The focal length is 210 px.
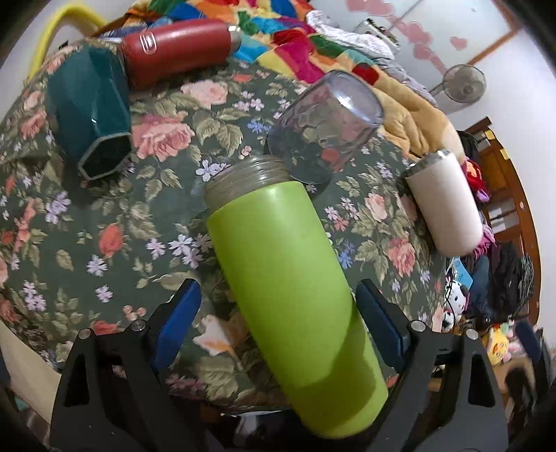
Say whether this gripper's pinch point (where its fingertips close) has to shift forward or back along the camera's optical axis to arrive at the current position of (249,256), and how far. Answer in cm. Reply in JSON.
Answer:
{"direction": "back", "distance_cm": 3.3}

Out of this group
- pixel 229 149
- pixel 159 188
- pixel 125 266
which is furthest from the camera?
pixel 229 149

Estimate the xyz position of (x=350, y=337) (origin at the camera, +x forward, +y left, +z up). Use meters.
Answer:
(0.094, -0.037, -0.058)

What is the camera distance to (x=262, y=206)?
3.83 inches

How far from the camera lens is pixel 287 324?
9.4cm

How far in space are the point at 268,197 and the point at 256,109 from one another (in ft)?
0.442

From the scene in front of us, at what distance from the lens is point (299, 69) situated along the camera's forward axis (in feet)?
1.209

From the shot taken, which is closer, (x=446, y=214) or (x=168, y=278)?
(x=168, y=278)

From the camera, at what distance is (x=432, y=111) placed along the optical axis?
0.471m

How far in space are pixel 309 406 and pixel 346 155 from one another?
174 mm

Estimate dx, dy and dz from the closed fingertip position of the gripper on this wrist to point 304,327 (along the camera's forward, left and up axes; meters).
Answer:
(-0.038, -0.012, -0.014)

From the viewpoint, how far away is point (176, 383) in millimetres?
101

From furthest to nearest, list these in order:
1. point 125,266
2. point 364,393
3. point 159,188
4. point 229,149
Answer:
point 229,149 → point 159,188 → point 125,266 → point 364,393

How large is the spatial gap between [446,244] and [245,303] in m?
0.268

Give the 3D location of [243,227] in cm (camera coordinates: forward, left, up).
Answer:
(9.8, 1.6, -0.1)

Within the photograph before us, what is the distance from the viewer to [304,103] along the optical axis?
0.135 m

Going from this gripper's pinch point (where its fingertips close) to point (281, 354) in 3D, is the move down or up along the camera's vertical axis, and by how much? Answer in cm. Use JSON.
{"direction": "down", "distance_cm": 3.2}

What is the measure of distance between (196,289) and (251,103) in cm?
17.6

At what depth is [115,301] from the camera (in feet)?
0.334

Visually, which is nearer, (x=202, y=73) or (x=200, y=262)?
(x=200, y=262)

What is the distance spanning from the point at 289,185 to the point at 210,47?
0.564 feet

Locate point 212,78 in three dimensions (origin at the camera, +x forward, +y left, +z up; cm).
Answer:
(18.1, 7.0, 15.5)

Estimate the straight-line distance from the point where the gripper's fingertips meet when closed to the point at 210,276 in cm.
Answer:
4.5

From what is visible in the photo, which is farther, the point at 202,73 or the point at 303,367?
the point at 202,73

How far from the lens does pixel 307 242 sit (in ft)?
0.331

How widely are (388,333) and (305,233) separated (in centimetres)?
6.0

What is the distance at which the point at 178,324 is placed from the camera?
78mm
